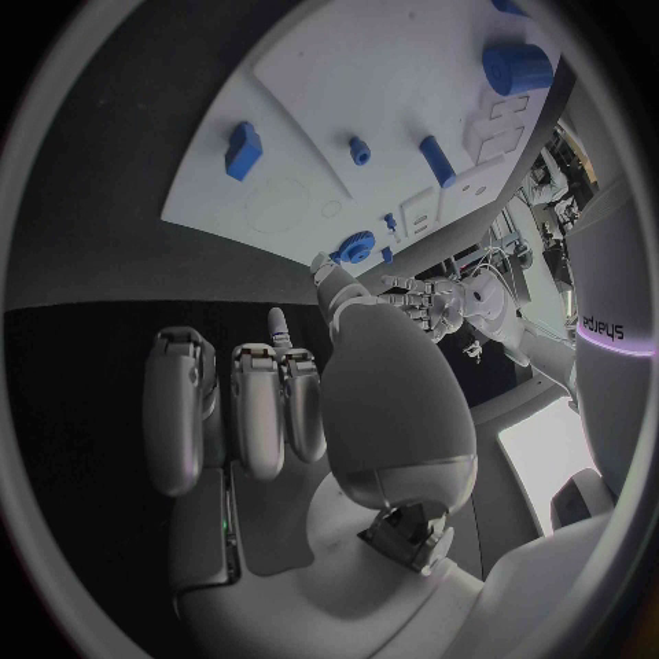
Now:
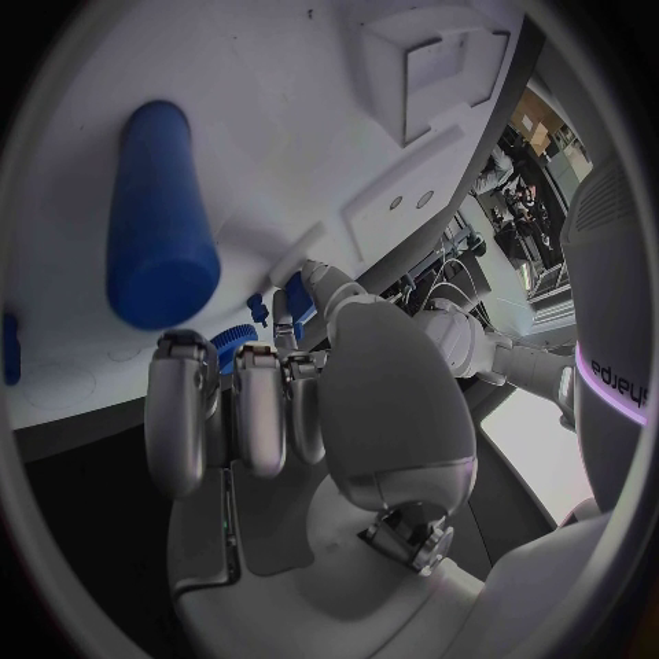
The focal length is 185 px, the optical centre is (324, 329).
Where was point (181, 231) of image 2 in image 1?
[453, 173]
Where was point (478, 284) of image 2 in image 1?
[520, 291]
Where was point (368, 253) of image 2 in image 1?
[443, 215]
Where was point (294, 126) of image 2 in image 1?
[445, 149]
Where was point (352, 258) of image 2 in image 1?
[434, 215]
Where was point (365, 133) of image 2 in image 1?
[461, 155]
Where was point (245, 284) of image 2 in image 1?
[392, 204]
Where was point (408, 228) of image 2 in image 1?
[468, 207]
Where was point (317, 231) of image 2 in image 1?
[430, 190]
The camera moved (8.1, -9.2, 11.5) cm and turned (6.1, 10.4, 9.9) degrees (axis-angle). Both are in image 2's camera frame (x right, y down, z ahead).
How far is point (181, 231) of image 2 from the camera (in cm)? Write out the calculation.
In image 1: (453, 173)
Lens distortion: too large to triangulate
Depth by eye ≈ 1.7 cm
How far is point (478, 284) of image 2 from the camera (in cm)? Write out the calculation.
In image 1: (520, 291)
Lens distortion: too large to triangulate
Depth by eye ≈ 109.4 cm
